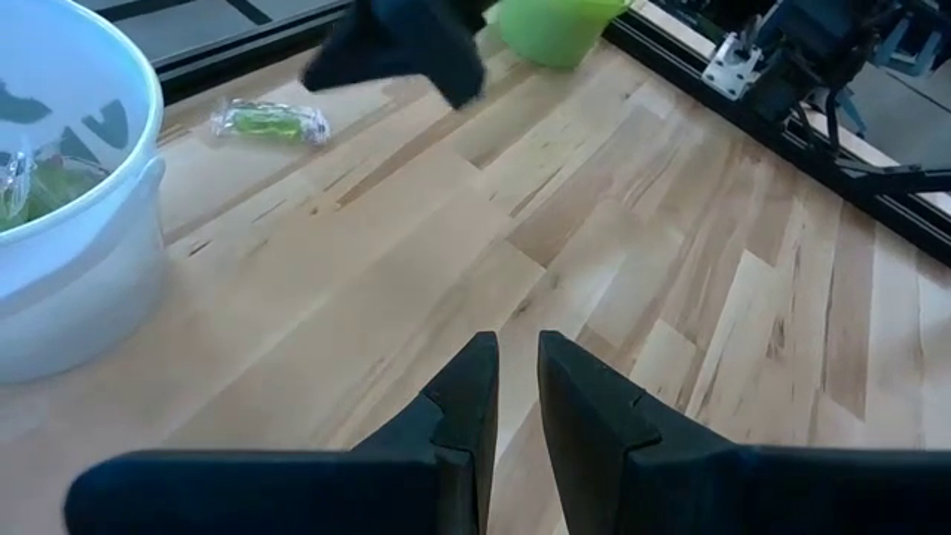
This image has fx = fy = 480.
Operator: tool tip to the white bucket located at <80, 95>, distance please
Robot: 0.252m.
